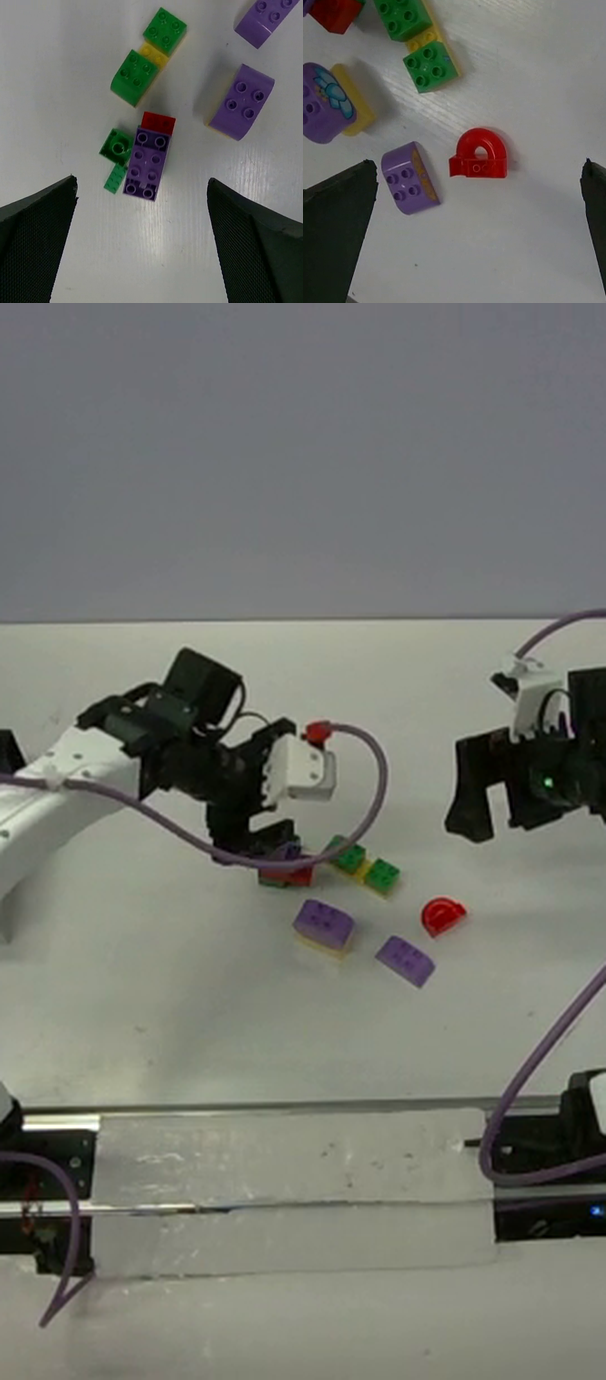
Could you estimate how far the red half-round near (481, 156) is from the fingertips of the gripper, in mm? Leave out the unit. 159
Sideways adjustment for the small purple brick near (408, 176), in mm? 66 to the left
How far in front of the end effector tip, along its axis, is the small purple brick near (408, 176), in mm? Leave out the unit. 81
